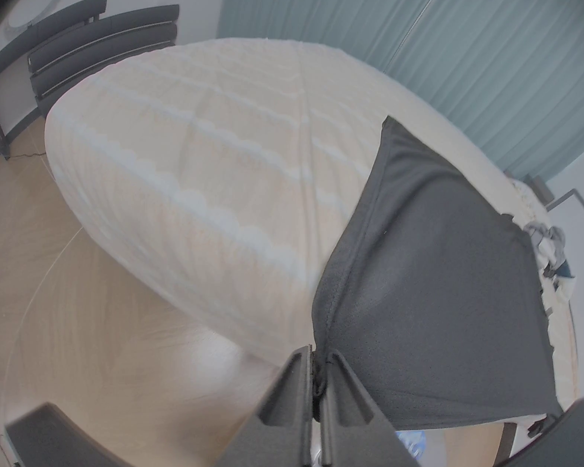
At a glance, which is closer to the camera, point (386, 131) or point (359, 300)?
point (359, 300)

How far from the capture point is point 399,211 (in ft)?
0.584

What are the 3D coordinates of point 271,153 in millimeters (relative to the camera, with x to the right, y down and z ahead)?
(-20, -75, 177)

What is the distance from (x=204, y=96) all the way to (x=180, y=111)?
4.8 centimetres

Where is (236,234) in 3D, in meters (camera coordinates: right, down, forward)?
(-0.039, 0.001, 0.132)

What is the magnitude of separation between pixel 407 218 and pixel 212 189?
0.184 metres

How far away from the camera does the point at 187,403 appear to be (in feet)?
1.041

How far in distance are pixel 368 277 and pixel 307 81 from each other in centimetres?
39.0

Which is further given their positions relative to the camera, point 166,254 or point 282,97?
point 282,97

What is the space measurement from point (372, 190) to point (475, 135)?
1802 mm

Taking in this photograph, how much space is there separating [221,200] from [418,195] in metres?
0.215

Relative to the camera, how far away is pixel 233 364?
0.406 metres

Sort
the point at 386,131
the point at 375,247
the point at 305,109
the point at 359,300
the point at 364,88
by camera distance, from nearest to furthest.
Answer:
the point at 359,300 → the point at 375,247 → the point at 305,109 → the point at 386,131 → the point at 364,88

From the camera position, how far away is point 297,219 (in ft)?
0.481

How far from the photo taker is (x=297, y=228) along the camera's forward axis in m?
0.143

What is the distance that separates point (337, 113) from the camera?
0.274 m

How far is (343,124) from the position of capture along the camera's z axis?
0.258 metres

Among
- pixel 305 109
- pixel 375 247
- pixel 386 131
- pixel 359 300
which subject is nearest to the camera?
pixel 359 300

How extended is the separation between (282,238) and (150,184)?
0.115 meters

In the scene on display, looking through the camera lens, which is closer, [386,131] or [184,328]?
[386,131]

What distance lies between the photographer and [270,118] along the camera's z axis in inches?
8.27

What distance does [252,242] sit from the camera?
132 mm

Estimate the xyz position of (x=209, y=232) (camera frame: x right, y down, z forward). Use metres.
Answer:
(-0.057, -0.001, 0.131)
